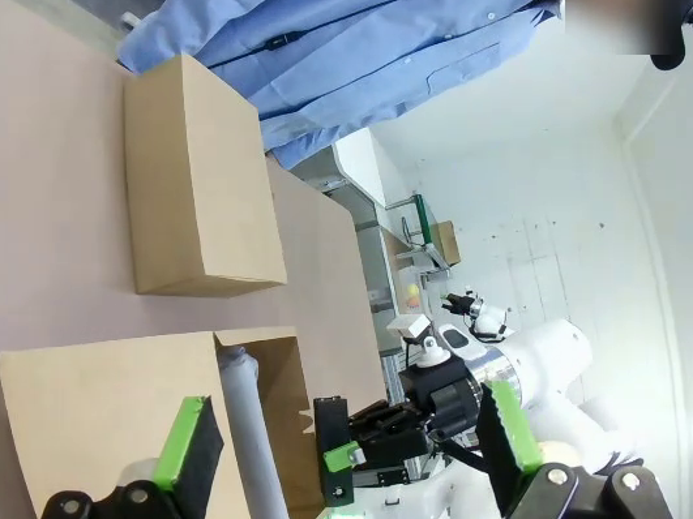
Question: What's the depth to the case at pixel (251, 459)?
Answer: 41.9cm

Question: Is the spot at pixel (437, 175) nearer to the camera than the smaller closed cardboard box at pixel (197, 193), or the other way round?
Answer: the smaller closed cardboard box at pixel (197, 193)

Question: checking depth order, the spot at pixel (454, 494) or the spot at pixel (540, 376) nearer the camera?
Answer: the spot at pixel (540, 376)

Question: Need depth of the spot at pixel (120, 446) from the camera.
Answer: 28.7cm

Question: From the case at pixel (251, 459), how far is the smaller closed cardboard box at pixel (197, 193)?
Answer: 25.6cm

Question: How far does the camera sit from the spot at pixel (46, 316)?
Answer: 31.9cm

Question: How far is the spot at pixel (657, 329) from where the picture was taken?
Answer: 316.8cm

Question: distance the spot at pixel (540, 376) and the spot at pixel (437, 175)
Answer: 359.0cm

